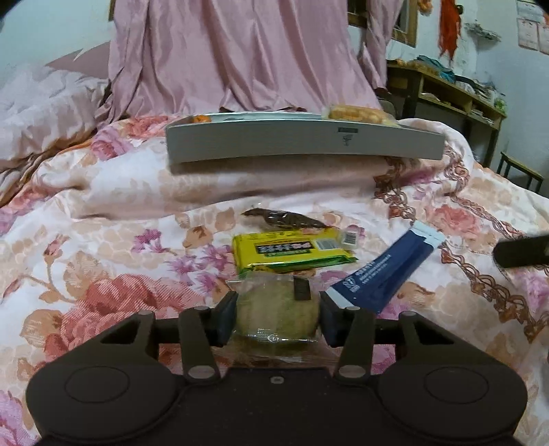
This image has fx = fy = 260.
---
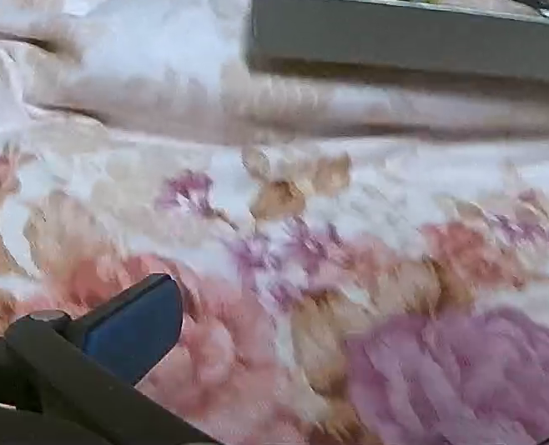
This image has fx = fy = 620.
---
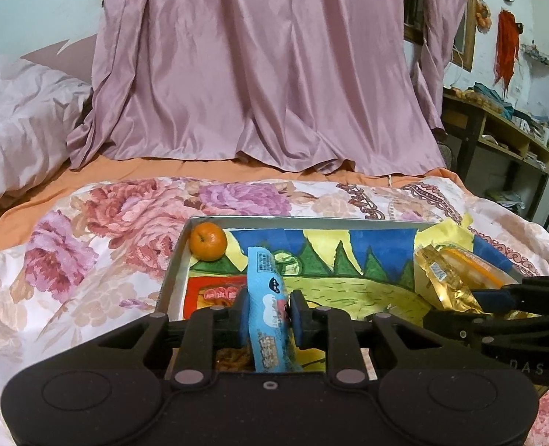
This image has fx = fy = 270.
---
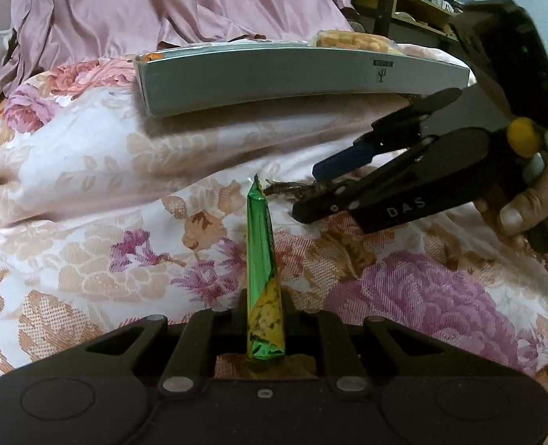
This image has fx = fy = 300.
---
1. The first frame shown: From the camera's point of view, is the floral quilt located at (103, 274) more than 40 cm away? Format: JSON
{"answer": false}
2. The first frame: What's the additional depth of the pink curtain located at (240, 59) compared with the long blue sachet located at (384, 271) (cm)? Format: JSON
{"answer_cm": 52.0}
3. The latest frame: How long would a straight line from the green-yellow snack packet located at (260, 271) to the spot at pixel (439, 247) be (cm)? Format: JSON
{"answer_cm": 16.0}
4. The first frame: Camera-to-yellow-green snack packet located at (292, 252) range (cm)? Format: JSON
{"answer_cm": 23.0}
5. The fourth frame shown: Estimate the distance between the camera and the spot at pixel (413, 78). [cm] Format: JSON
{"answer_cm": 22.5}
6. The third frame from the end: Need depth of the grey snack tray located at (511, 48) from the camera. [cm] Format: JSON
{"answer_cm": 30.2}
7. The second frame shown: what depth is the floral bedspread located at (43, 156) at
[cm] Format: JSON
{"answer_cm": 32.4}
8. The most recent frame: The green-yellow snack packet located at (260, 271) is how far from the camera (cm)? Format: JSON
{"answer_cm": 12.0}
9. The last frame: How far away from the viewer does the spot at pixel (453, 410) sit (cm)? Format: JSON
{"answer_cm": 4.3}
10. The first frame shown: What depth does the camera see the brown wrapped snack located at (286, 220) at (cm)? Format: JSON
{"answer_cm": 26.7}
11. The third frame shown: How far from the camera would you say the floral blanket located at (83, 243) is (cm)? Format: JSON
{"answer_cm": 26.8}
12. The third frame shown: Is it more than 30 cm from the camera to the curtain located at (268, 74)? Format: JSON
{"answer": true}
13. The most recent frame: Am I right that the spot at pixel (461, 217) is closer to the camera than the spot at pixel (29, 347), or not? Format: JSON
{"answer": false}
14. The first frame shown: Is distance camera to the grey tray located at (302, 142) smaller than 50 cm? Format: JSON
{"answer": true}
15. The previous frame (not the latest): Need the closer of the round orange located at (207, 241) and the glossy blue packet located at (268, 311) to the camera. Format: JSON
{"answer": "glossy blue packet"}
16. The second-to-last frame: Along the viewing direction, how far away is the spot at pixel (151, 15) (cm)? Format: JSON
{"answer_cm": 56.5}
